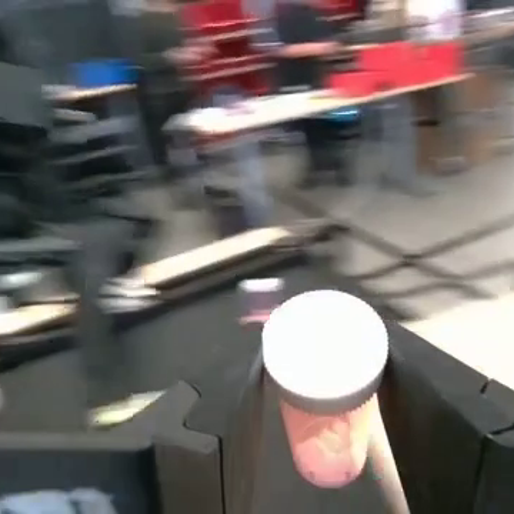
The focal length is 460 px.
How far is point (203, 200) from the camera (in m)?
3.31
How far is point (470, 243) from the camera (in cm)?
253.5
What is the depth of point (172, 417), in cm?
6.1
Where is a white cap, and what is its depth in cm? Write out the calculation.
Location: (324, 330)
Edge pixels: (325, 290), (325, 411)
Apparent span = 411 - 290 = 121 px
Physical span ≈ 2.6 cm
Depth = focal length * physical span / apparent span = 460 * 2.6 / 121 = 9.9 cm
